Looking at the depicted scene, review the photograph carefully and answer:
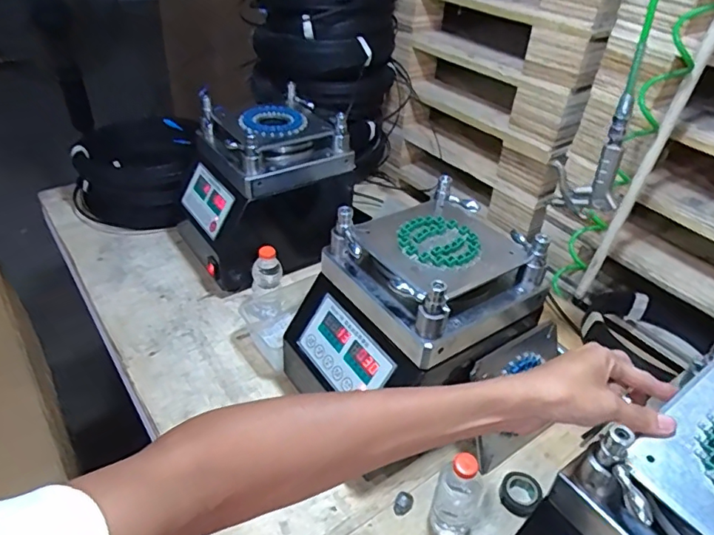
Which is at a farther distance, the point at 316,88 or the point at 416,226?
the point at 316,88

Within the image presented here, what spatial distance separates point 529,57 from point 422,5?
0.35m

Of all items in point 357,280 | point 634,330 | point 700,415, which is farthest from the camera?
point 634,330

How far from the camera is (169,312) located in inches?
36.73

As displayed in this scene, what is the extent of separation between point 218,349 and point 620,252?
2.546 ft

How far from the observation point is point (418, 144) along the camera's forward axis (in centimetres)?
143.1

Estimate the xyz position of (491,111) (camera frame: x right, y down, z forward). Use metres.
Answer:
(0.312, -0.361, 1.209)

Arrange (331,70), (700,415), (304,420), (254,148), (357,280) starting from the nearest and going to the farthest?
1. (304,420)
2. (700,415)
3. (357,280)
4. (254,148)
5. (331,70)

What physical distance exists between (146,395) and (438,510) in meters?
0.46

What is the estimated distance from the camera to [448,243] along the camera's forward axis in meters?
0.67

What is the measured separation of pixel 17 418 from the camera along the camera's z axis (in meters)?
1.15

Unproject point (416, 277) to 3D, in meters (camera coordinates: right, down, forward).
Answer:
(0.070, 0.012, 0.618)

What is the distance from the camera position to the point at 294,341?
765mm

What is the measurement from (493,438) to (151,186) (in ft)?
2.70

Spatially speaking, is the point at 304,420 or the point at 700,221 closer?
the point at 304,420

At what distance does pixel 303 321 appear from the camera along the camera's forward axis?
742 millimetres

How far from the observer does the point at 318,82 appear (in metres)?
1.23

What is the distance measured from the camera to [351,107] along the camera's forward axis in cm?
115.1

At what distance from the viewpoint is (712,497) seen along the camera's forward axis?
399mm

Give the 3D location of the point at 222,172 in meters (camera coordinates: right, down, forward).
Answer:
(-0.266, -0.187, 1.029)

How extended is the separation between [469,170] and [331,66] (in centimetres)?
42.3

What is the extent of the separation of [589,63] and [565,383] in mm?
770
